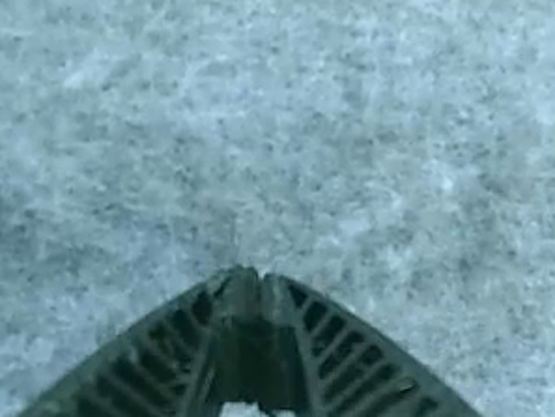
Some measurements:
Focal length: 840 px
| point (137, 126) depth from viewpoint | 0.145 m. |
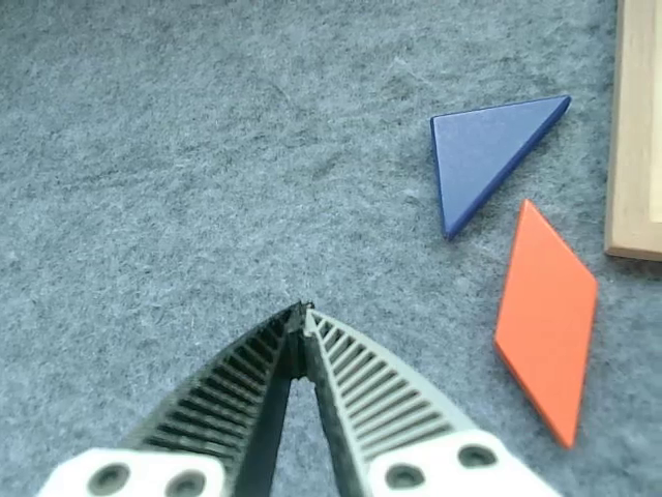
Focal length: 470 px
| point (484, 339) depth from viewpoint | 0.148 m. |
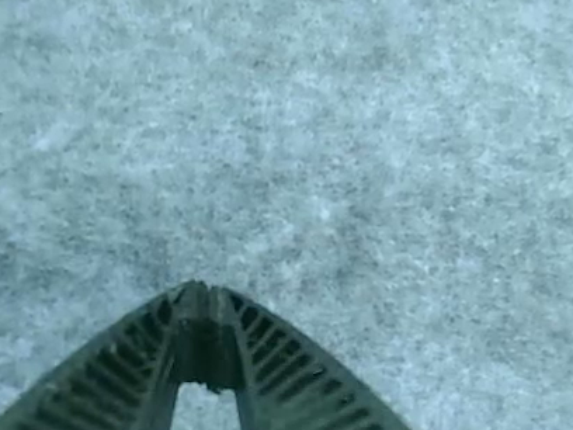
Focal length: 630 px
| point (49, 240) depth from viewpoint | 0.137 m. |
